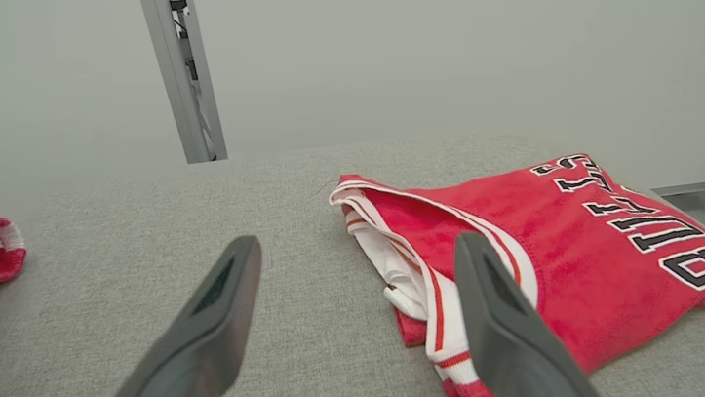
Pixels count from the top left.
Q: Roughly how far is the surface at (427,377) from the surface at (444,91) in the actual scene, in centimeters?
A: Around 60.0 cm.
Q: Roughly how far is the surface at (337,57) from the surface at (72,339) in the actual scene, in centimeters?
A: Around 54.8 cm.
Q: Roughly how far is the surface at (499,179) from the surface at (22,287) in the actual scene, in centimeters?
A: Around 31.7 cm.
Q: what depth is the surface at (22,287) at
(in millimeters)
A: Around 301 mm.
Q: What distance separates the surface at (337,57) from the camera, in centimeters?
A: Around 71.1 cm.
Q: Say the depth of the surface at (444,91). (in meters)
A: Around 0.763 m.
